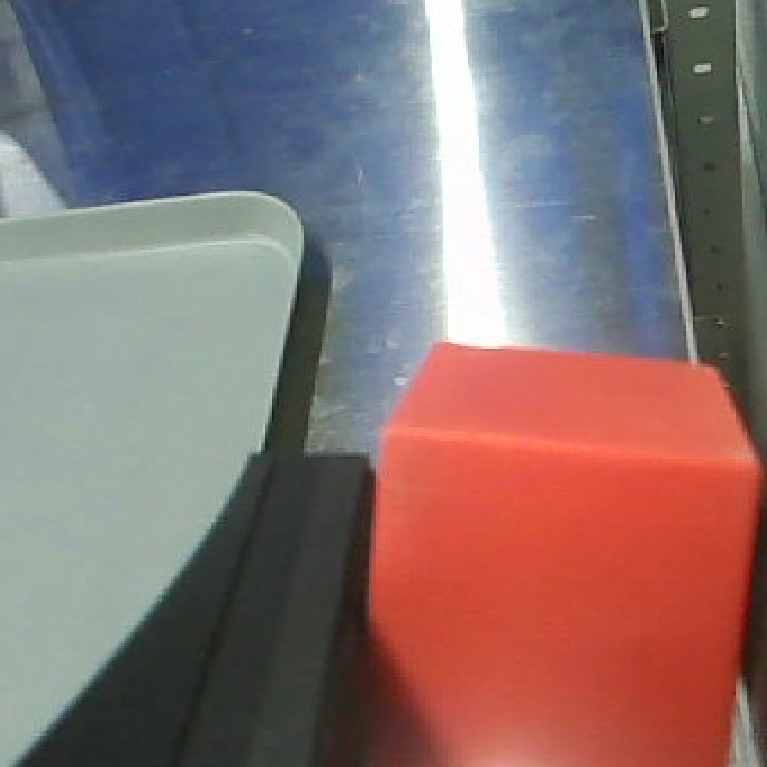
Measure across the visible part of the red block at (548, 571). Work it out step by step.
Actual size ≈ 3.2 cm
Opposite edges: (375, 554), (746, 591)
Size in the image = √((746 - 375)² + (591 - 554)²) = 373 px
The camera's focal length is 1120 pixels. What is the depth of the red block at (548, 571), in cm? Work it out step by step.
Distance = focal length × actual size / size in the image = 1120 × 3.2 / 373 = 9.6 cm
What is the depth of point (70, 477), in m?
0.35
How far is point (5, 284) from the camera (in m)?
0.41
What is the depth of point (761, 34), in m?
0.89
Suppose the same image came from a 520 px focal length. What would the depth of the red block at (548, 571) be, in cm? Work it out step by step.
Distance = focal length × actual size / size in the image = 520 × 3.2 / 373 = 4.5 cm
